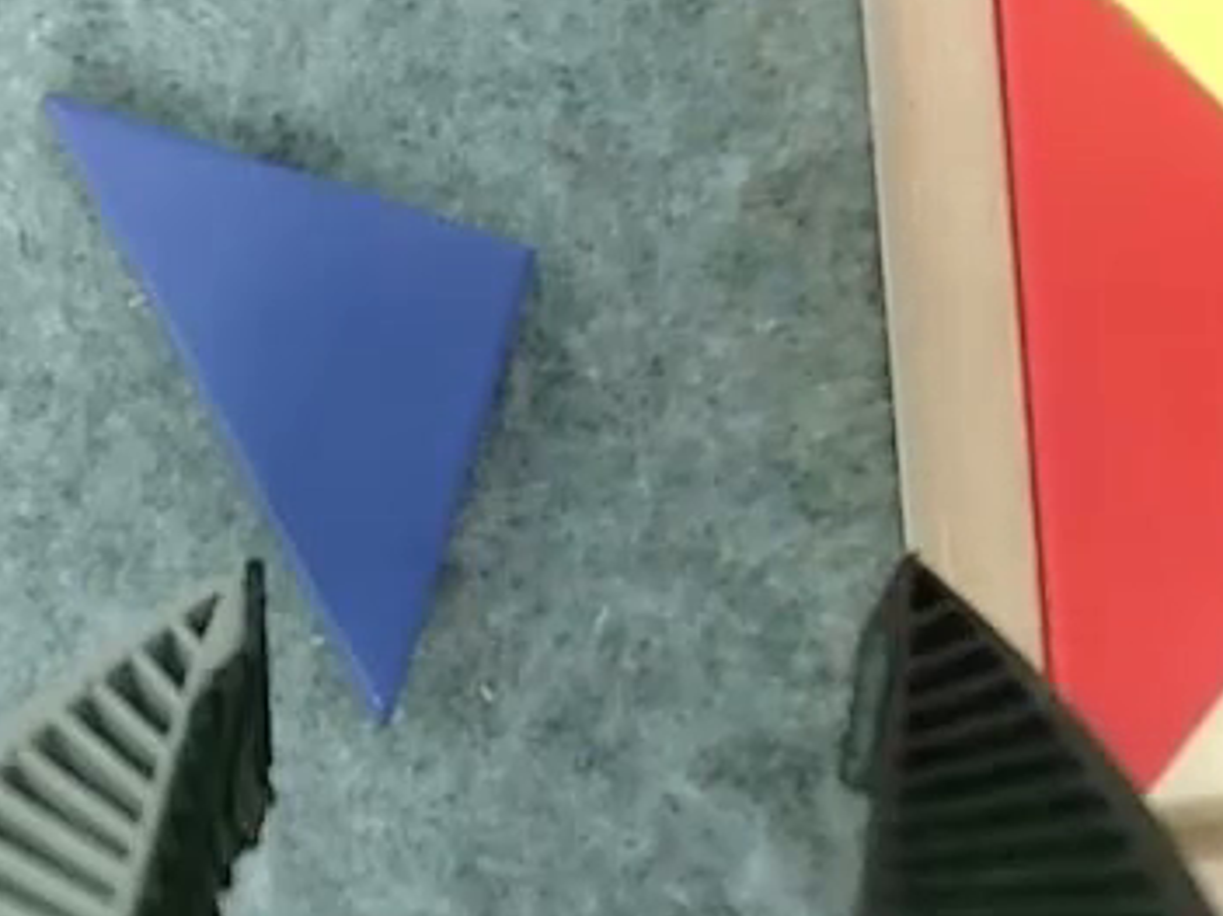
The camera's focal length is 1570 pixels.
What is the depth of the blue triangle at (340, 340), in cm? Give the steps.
Actual span ≈ 3.2 cm
Edges: (212, 410), (515, 245)
Apparent span = √((515 − 212)² + (410 − 245)²) = 345 px
Depth = focal length × actual span ÷ apparent span = 1570 × 3.2 ÷ 345 = 14.6 cm
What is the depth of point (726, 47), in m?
0.16
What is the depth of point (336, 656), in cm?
15.8
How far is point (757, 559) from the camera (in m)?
0.16
